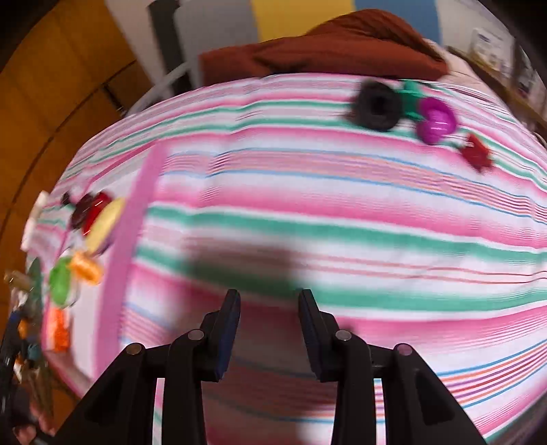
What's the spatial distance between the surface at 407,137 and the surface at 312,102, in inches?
4.8 inches

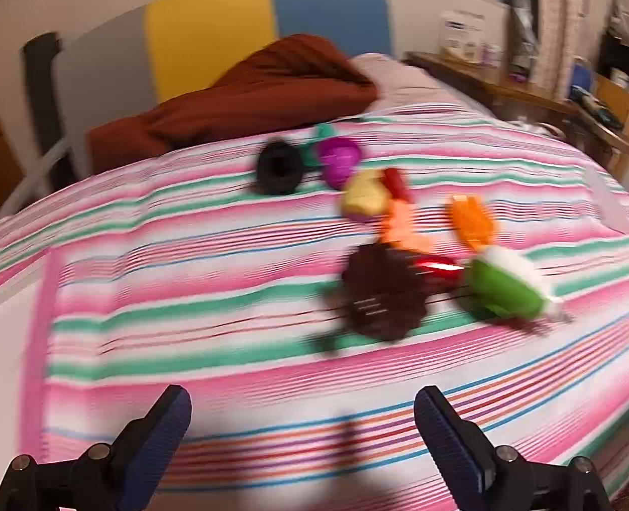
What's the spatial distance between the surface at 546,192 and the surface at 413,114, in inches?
10.4 inches

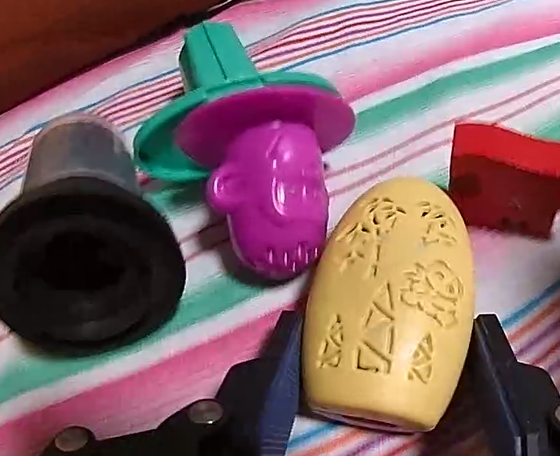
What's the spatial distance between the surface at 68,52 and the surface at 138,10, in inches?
1.8 inches

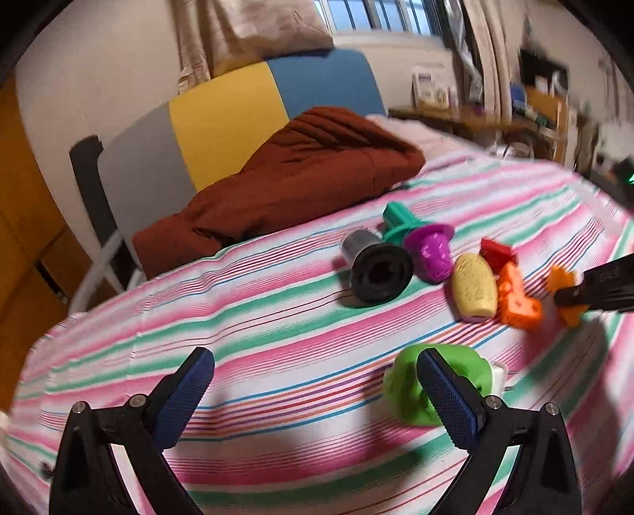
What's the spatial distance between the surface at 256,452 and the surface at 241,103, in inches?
35.0 inches

